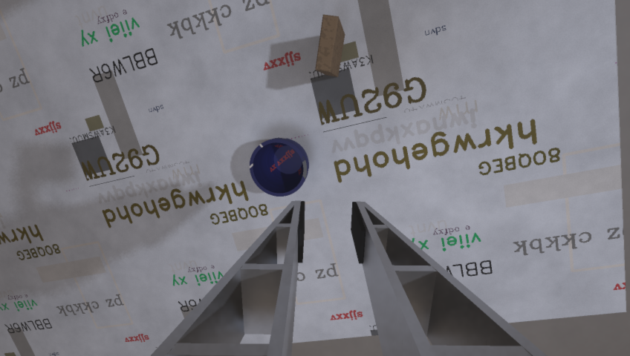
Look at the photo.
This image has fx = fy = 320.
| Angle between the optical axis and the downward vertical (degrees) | 17 |
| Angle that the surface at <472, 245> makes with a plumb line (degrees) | 90 |
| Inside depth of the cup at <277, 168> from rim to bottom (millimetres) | 40 |
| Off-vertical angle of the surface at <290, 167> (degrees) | 90 |
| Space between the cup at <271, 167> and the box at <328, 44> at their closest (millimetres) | 66 |
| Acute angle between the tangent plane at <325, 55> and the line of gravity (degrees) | 90 |
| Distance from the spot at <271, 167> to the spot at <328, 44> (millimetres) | 145 |
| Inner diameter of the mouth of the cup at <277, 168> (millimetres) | 49 |
